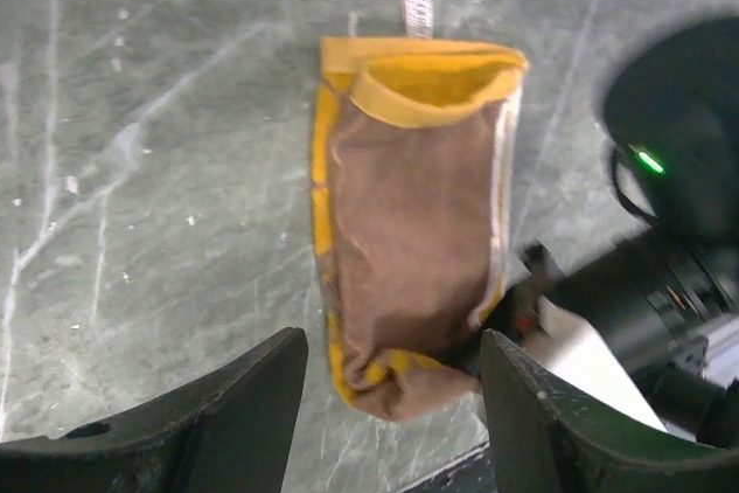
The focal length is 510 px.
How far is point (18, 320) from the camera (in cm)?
20.9
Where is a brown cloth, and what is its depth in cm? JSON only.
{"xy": [418, 97], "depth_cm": 27.0}
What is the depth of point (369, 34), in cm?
26.1
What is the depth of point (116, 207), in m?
0.22
